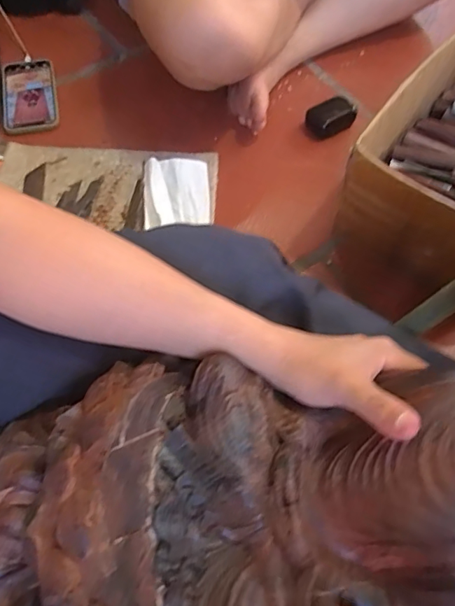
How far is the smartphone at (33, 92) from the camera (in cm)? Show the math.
Edge pixels: (30, 59), (30, 134)
Actual size parallel to the image plane: about 11.8 cm
Size in pixels = 134 - 59 = 75 px
Focal length: about 490 px
Depth = focal length * actual size / size in pixels = 490 * 11.8 / 75 = 77.1 cm
